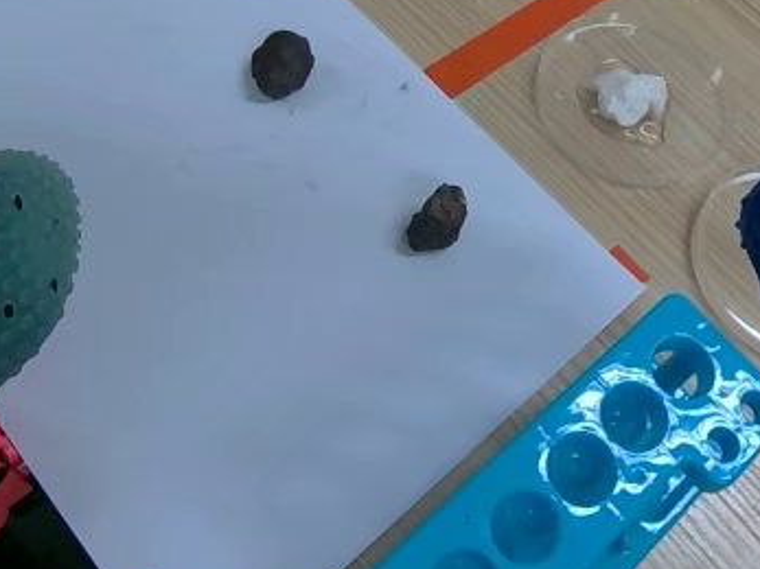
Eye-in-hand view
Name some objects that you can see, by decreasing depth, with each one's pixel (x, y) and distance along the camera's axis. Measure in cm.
clear glass dish: [686, 141]; 39.0 cm
dark rock: [283, 62]; 35.6 cm
dark rock: [441, 219]; 32.8 cm

